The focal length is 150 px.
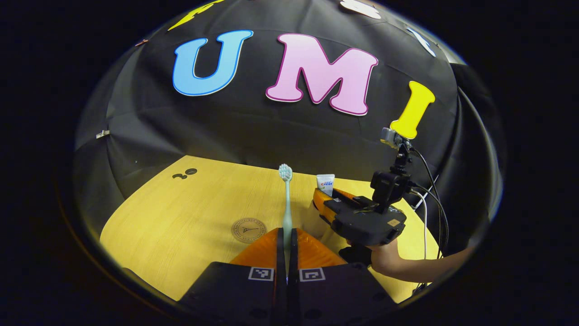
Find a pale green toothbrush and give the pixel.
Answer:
[286,199]

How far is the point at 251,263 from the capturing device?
0.08 metres

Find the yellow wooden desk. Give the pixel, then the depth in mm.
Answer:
[180,217], 288 mm

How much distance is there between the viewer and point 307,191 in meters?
0.51

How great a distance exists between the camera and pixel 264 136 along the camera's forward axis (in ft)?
1.74

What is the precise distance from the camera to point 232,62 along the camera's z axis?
1.086 feet

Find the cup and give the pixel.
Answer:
(314, 224)

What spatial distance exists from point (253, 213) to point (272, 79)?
0.47m

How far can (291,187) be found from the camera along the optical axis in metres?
0.53

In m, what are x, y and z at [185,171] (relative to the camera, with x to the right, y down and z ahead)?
(-0.426, 0.025, 0.484)

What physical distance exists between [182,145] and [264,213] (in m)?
0.53

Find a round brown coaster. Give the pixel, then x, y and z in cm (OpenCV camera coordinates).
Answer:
(249,230), at (-9.9, 17.9, 31.7)

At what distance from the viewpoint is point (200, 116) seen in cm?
46.0

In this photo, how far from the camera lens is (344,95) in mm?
421

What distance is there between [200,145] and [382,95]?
781 millimetres

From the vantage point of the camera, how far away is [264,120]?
488 millimetres

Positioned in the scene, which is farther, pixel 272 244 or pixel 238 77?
pixel 238 77

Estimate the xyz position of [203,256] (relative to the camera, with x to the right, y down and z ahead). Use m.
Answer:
(-0.183, 0.220, 0.211)

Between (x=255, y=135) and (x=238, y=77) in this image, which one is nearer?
(x=238, y=77)

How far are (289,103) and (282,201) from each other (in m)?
0.36

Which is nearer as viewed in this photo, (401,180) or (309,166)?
(401,180)
